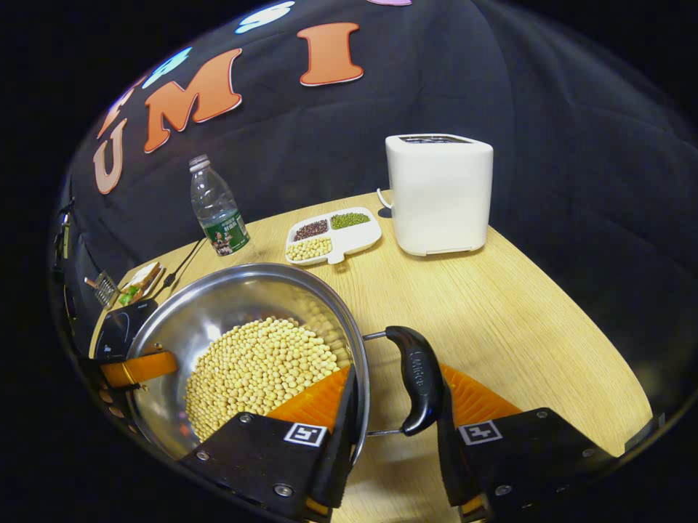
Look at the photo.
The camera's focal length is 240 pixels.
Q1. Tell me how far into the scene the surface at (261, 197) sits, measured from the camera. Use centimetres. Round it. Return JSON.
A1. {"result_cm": 61}

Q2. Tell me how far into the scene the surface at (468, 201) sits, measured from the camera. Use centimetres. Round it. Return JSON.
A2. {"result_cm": 23}

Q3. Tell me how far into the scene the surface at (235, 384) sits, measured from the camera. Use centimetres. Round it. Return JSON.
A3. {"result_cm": 17}

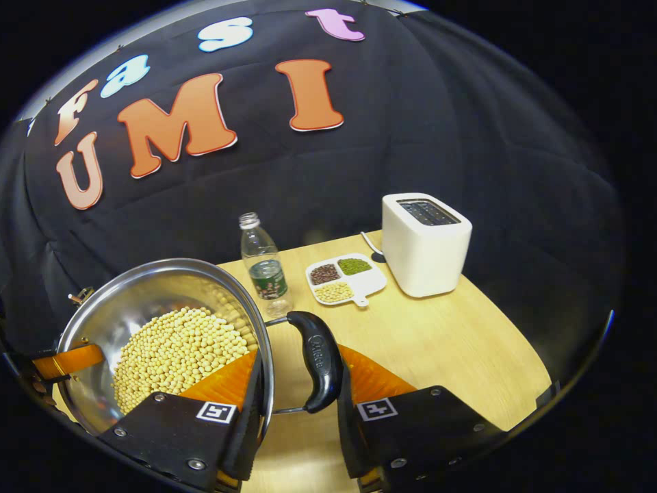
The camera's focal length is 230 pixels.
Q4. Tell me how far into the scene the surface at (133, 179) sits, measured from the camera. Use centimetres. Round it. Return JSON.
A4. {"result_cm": 45}

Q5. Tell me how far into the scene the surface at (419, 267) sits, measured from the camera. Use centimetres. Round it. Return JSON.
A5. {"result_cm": 36}

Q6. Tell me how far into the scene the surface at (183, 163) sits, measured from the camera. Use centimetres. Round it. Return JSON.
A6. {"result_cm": 49}

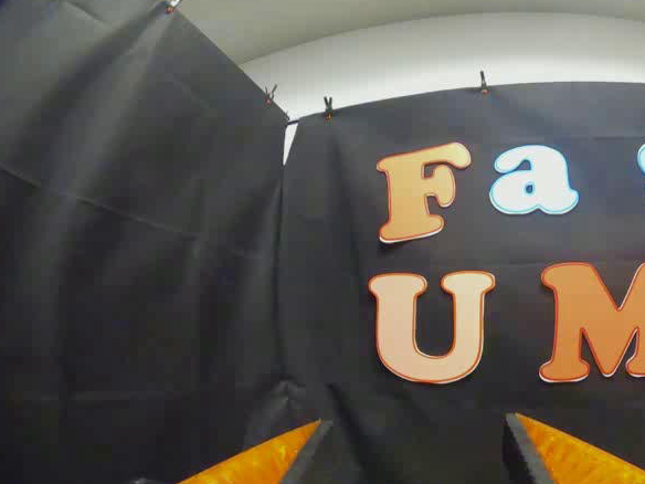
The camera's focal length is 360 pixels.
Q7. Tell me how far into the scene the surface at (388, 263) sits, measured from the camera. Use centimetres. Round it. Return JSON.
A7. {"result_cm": 93}

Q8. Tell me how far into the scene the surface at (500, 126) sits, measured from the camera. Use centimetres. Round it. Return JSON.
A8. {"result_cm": 88}

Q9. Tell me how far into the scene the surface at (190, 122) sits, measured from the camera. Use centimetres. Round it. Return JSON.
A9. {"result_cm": 76}

